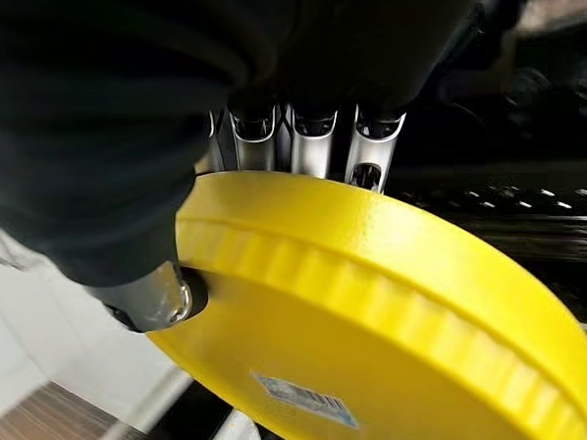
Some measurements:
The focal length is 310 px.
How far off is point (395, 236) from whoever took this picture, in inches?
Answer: 3.1 inches
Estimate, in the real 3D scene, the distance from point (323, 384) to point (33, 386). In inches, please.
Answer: 40.8 inches
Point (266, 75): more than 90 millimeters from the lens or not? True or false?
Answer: false
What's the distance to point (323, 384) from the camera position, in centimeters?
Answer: 11.5 centimeters
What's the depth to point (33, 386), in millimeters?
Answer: 770 millimeters
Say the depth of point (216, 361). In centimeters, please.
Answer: 16.2 centimeters
